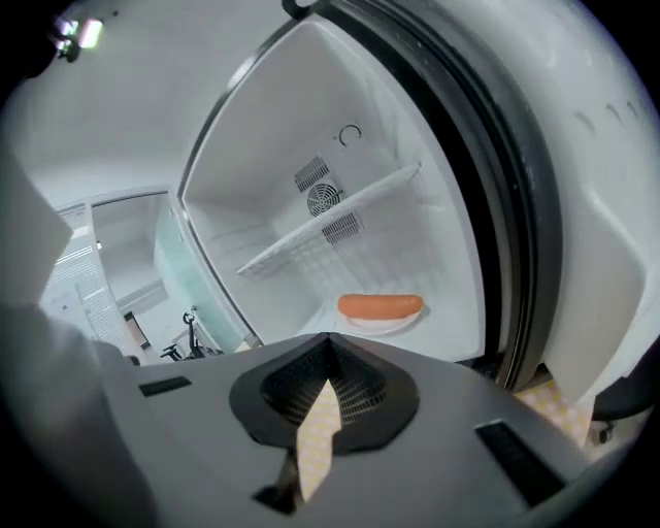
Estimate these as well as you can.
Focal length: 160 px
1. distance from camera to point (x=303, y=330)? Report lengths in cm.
35.9 centimetres.
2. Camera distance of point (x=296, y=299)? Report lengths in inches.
15.6 inches.
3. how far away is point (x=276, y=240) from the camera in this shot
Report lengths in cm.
40.7 centimetres.
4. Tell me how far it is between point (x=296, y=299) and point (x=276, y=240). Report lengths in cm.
16.7 centimetres.
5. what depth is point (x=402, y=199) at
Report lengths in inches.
10.4 inches.
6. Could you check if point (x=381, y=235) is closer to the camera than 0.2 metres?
No.
